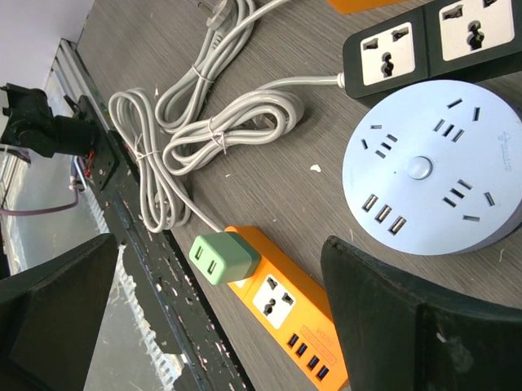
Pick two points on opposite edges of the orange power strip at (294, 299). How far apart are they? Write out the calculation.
Physical size ≈ 5.7 cm
Edges: (263, 326), (314, 282)
Apparent size = √((314 - 263)² + (326 - 282)²) = 67 px
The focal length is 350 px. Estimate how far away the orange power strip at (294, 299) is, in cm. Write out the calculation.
Depth = focal length × physical size / apparent size = 350 × 5.7 / 67 = 29.8 cm
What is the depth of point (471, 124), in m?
0.196
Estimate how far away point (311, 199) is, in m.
0.307
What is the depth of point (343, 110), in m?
0.289
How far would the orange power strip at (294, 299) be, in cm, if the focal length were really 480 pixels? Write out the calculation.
Depth = focal length × physical size / apparent size = 480 × 5.7 / 67 = 40.8 cm
